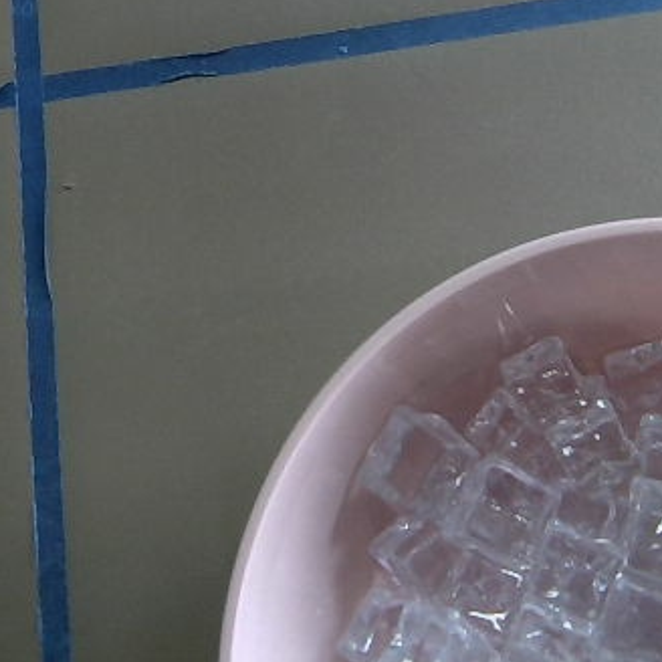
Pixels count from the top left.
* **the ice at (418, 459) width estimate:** 2.6 cm
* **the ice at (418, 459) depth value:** 26.0 cm
